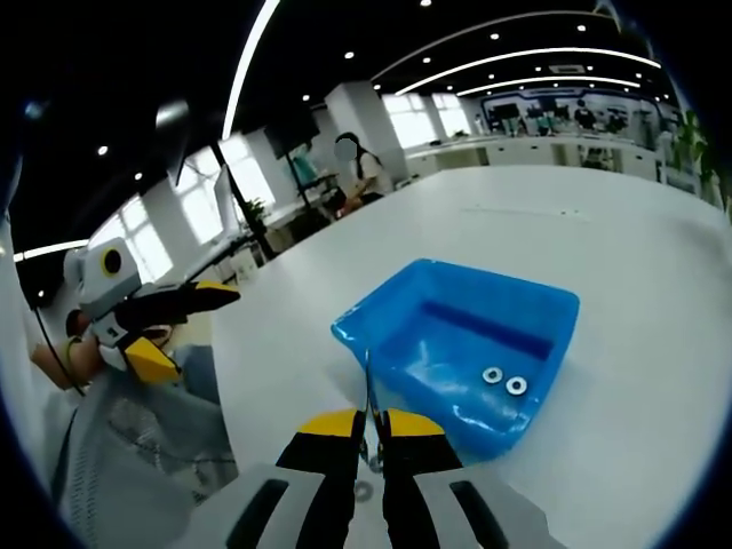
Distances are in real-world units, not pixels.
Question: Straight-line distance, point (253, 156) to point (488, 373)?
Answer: 4.646 m

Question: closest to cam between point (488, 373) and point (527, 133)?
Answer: point (488, 373)

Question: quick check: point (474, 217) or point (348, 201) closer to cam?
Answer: point (474, 217)

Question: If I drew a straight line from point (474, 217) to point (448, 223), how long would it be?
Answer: 0.054 m

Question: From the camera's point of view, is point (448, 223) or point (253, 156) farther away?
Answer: point (253, 156)

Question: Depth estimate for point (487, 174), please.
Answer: 0.726 m

